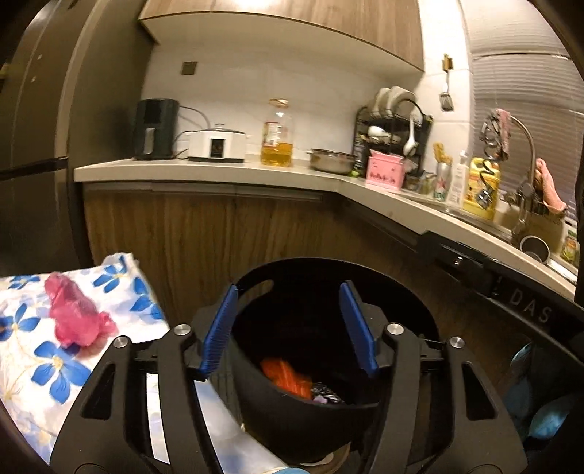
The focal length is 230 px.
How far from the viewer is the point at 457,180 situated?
698 mm

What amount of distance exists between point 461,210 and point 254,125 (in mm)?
1090

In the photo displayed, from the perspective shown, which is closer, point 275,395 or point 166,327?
point 275,395

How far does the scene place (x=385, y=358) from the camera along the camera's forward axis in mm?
64

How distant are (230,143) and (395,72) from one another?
3.604 feet

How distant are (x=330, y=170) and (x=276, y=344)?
36.06 inches

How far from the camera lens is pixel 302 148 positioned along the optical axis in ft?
4.025

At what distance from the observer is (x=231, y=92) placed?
40.16 inches

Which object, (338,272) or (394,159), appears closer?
(338,272)

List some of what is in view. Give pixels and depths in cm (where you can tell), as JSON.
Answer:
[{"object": "crumpled pink plastic bag", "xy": [75, 314]}, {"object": "orange wrapper", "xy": [287, 372], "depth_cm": 29.9}, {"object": "blue-flowered cloth", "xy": [37, 365]}, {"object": "black round trash bin", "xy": [292, 412], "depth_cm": 11.2}]

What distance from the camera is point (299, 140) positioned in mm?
1207

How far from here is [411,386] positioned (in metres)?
0.047

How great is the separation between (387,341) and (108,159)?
1.139 m

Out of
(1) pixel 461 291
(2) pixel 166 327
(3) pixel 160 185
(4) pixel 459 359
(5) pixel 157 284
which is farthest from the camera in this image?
(5) pixel 157 284

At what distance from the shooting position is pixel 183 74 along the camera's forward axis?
0.910 meters

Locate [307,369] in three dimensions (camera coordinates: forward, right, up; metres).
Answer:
(0.340, 0.032, -0.244)

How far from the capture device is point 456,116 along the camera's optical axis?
0.720 m

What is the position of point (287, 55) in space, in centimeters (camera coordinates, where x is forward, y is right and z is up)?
(100.0, -1.1, 103.1)
